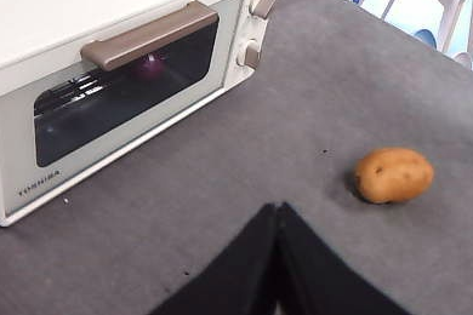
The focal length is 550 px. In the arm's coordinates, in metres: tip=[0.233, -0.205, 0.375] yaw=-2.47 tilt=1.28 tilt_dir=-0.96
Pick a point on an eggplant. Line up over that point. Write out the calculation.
Eggplant: pixel (147, 67)
Spot straight below the gripper: below the image
Gap right in the image ≈ -0.084 m
Gap up in the image ≈ 0.367 m
Image right, in the arm's axes = (cos(yaw), sin(yaw)) = (cos(-2.47), sin(-2.47)) = (-0.783, -0.622)
Image up, in the arm's axes = (-sin(yaw), cos(yaw)) = (0.622, -0.783)
Move = gap right * image right + gap up * image up = -0.084 * (-0.783, -0.622) + 0.367 * (0.622, -0.783) = (0.294, -0.235) m
Target = tip + move = (0.233, -0.205) + (0.294, -0.235) = (0.527, -0.440) m
Length of the move = sqrt(0.294^2 + (-0.235)^2) = 0.376 m
Lined up already (within 0.02 m)? 0.376 >= 0.02, so no
